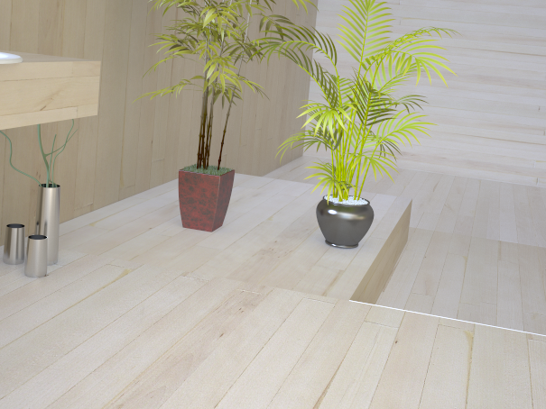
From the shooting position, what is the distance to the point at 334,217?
11.4ft

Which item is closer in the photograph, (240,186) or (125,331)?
(125,331)

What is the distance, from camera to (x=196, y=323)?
252 centimetres

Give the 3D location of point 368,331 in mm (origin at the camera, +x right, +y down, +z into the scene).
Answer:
(305, 405, 2592)

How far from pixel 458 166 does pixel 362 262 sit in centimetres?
437

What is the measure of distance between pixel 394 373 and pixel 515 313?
1.63 metres

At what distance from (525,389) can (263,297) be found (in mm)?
936

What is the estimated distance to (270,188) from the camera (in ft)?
15.5

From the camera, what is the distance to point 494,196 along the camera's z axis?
21.7 feet

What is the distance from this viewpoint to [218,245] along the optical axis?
342cm

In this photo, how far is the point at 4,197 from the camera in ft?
10.2

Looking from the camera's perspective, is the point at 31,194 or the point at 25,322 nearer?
the point at 25,322

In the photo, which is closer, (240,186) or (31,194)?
(31,194)

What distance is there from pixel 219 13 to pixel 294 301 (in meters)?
1.27

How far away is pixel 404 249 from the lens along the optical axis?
4.69 m

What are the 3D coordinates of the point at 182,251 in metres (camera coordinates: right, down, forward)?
(-0.37, 0.19, 3.28)

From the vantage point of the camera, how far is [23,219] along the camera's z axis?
128 inches

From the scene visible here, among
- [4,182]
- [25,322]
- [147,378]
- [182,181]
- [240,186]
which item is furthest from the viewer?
[240,186]

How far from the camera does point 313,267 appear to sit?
324 centimetres

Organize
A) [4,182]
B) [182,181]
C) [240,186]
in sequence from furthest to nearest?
1. [240,186]
2. [182,181]
3. [4,182]

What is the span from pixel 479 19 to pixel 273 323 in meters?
5.38

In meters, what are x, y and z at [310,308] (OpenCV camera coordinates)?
(0.13, 0.35, 2.76)

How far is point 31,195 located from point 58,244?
40 cm
